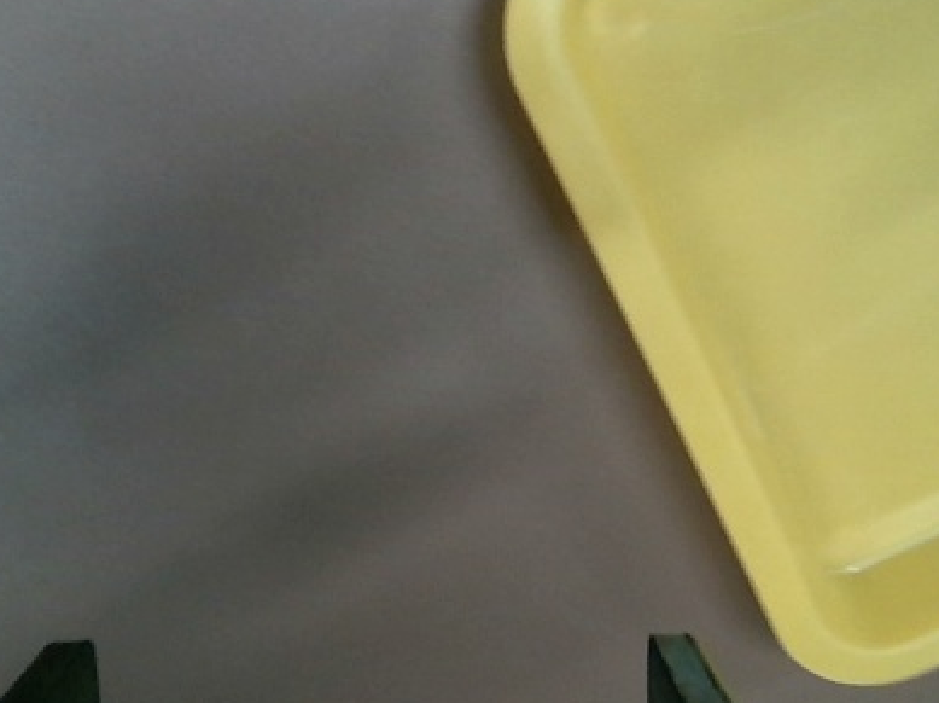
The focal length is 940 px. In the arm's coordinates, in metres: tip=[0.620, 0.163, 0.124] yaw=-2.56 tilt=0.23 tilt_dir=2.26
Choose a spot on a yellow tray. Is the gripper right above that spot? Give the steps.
Yellow tray: at (867, 264)
Where the gripper would land: (383, 372)
Error right in the picture ~ 0.148 m
Error up in the picture ~ 0.030 m
Picture right, in the arm's axes = (cos(yaw), sin(yaw)) = (cos(-2.56), sin(-2.56)) = (-0.836, -0.549)
Picture up, in the arm's axes = (-sin(yaw), cos(yaw)) = (0.549, -0.836)
Move = error right * picture right + error up * picture up = 0.148 * (-0.836, -0.549) + 0.030 * (0.549, -0.836) = (-0.107, -0.106) m
Goal = tip + move = (0.620, 0.163) + (-0.107, -0.106) = (0.513, 0.057) m
Distance to move = sqrt((-0.107)**2 + (-0.106)**2) = 0.151 m
Lined up (within 0.02 m)? 0.151 >= 0.02, so no
